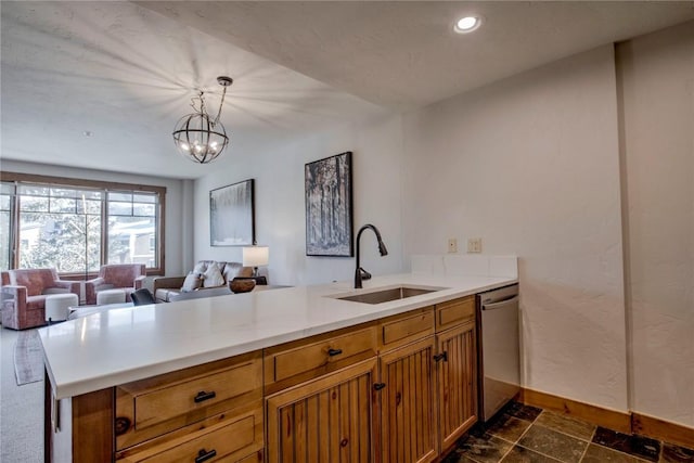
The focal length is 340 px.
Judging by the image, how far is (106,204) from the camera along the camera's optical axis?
20.3 feet

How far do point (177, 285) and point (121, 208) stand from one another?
6.40ft

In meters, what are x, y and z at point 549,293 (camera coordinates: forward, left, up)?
(2.31, -1.36, -0.42)

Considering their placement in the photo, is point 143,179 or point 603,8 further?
point 143,179

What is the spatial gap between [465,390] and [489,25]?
199 centimetres

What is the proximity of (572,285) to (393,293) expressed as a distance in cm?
115

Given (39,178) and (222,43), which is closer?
(222,43)

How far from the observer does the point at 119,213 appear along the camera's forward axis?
20.8ft

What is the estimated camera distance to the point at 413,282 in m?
2.31

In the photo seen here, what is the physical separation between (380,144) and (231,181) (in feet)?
10.7

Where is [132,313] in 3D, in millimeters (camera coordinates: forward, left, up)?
(1423, 887, -341)

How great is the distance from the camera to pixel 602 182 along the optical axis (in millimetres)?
2102

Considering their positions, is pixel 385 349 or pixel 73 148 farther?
pixel 73 148

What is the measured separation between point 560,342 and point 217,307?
2154mm

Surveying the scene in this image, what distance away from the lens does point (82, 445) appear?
0.74m

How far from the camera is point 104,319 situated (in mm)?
1315

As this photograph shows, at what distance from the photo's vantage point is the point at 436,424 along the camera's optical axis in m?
1.66

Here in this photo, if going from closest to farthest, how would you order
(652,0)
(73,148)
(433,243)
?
(652,0), (433,243), (73,148)

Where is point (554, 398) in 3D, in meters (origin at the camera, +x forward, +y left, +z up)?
(2.27, -1.37, -1.10)

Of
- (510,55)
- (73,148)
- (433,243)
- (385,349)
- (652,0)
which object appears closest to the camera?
(385,349)

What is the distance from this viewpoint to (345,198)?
12.5ft

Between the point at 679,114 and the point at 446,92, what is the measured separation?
4.60 ft

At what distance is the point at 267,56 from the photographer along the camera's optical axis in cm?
209
